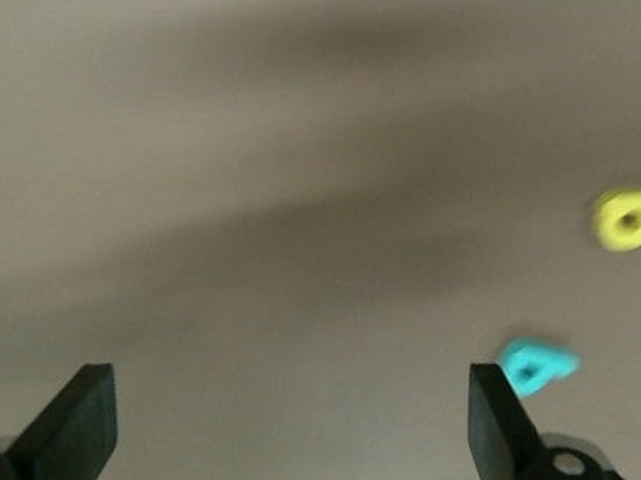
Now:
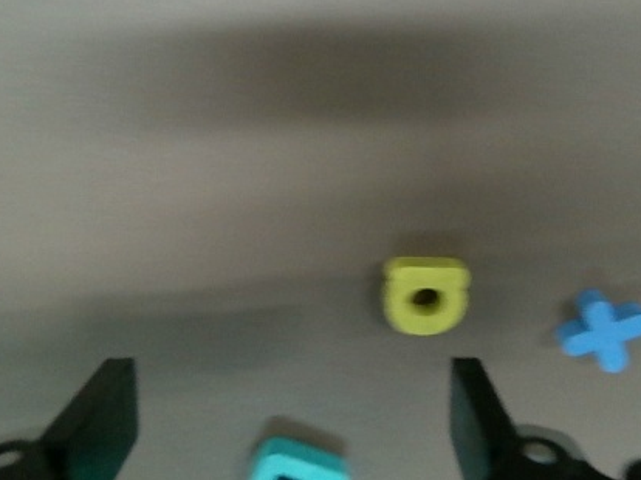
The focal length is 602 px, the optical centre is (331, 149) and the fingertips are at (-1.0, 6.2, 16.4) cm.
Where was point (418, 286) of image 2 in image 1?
[625, 212]
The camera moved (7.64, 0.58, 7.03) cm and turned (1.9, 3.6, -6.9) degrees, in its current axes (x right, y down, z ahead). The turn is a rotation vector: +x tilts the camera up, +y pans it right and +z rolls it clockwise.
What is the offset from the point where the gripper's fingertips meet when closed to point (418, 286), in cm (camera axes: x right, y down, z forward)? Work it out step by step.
In image 1: (625, 212)
Lens distortion: small
Corrected for the turn = (625, 212) rotated by (-1.9, -3.6, 6.9) degrees = (570, 262)
Disparity in x = 570 - 418 = 152 px
Pixels from centre = 570 - 331 = 239 px
Depth = (focal length × move right - pixels from centre × move ahead) / disparity = (602 × 7.64 - 239 × 7.03) / 152 = (4599.28 - 1680.17) / 152 = 2919.11 / 152 = 19.2 cm
Right of the camera = (x - centre x) × depth / focal length = (418 - 331) × 19.2 / 602 = 2.8 cm
Down from the camera = (y - centre y) × depth / focal length = (286 - 149) × 19.2 / 602 = 4.4 cm
Offset = (right, down, depth) - fingertips = (2.8, 4.4, 19.2) - (-1.0, 6.2, 16.4) = (3.8, -1.8, 2.8) cm
Between the fingers? no
